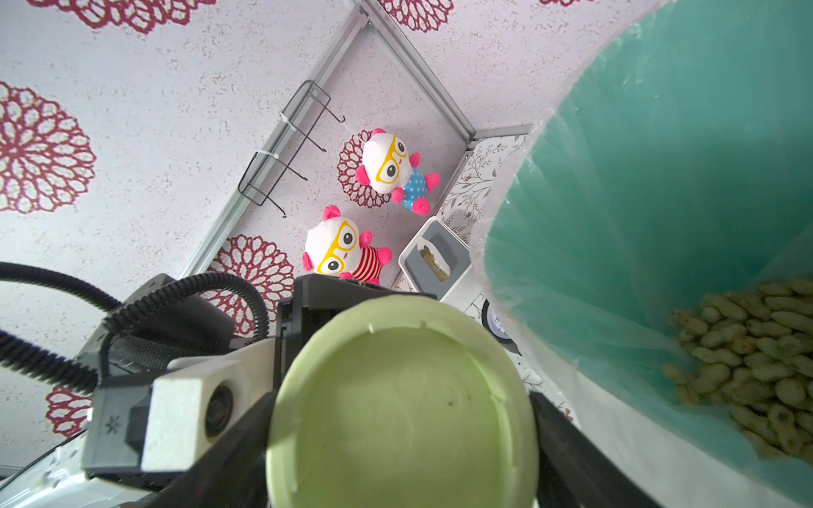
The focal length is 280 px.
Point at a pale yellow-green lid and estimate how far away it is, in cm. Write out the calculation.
Location: (402, 404)
Opposite edges: (276, 401), (529, 401)
Size in pixels = 529 - 276 = 253 px
Actual size ≈ 6.9 cm
Distance = focal length · actual size / size in pixels = 280 · 6.9 / 253 = 7.6 cm
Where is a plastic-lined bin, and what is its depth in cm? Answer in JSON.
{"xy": [637, 198], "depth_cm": 22.5}
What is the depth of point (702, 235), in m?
0.24
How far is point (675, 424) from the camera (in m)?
0.09
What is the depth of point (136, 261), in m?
0.51
